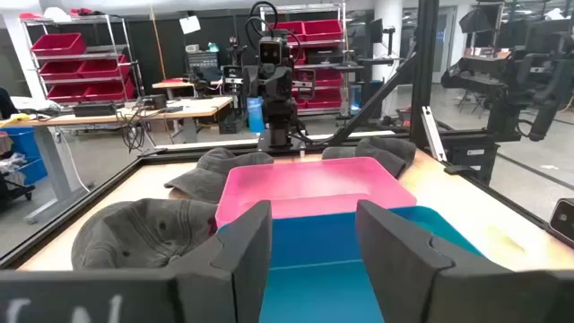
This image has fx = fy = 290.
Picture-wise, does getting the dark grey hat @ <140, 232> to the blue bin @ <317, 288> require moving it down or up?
down
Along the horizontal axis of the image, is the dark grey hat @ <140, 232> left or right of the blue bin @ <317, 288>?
left
